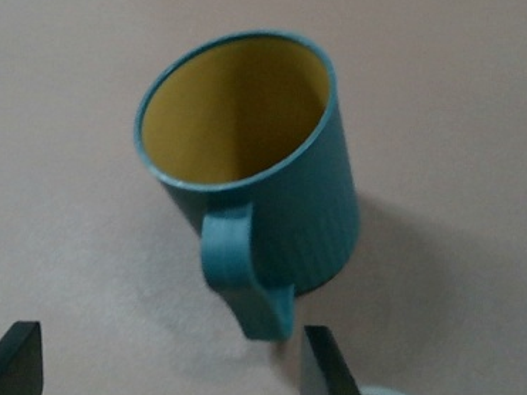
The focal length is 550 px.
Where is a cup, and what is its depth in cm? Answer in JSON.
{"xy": [237, 127], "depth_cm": 27.7}
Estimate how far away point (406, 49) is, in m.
0.336
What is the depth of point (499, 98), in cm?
29.2
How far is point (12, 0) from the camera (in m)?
0.552
